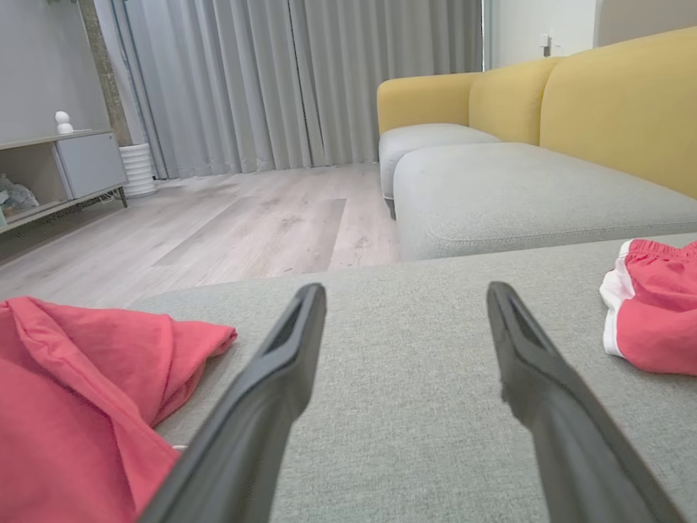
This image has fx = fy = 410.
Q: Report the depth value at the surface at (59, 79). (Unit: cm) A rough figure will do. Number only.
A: 281
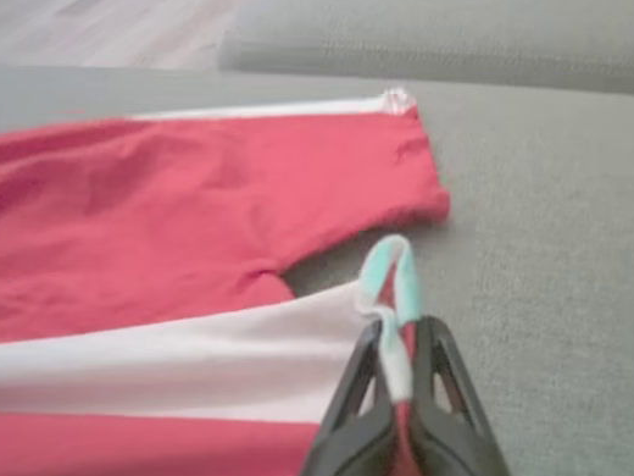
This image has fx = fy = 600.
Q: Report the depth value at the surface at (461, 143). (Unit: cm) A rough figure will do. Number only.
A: 37
